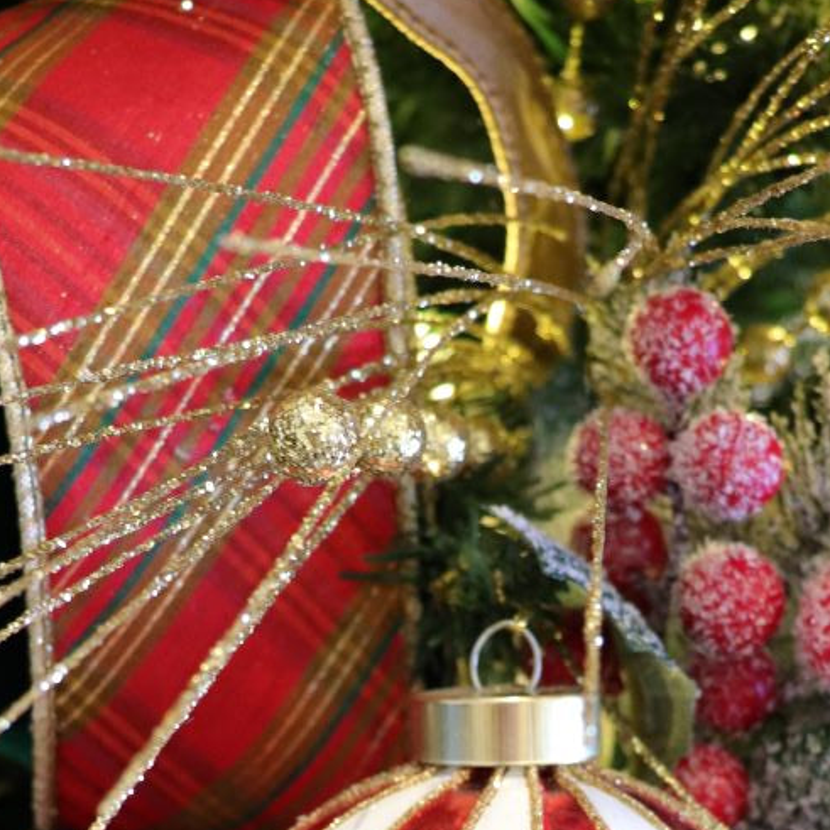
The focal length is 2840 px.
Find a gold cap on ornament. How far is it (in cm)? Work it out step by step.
Location: (504, 717)
Edge pixels: (413, 720), (597, 717)
Span in the image = sqrt((597 - 413)^2 + (720 - 717)^2) = 184 px
True span: about 2.7 cm
Distance from the camera = focal length * true span / span in the image = 2840 * 2.7 / 184 = 41.7 cm
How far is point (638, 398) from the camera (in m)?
0.458
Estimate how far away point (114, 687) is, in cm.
43.2
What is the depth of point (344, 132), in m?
0.427
